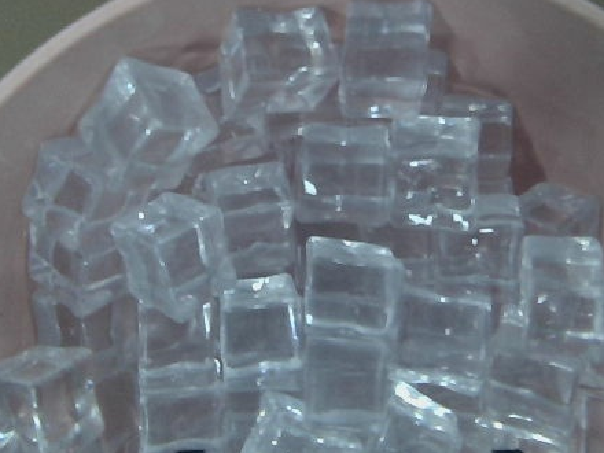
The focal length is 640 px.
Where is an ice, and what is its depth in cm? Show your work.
Position in the image: (382, 80)
Edges: (380, 117), (390, 2)
Apparent size = √((390 - 380)² + (117 - 2)²) = 115 px
Actual size ≈ 2.9 cm
Distance = focal length × actual size / apparent size = 640 × 2.9 / 115 = 16.1 cm
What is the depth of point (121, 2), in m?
0.126
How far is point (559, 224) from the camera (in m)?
0.181
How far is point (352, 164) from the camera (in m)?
0.163
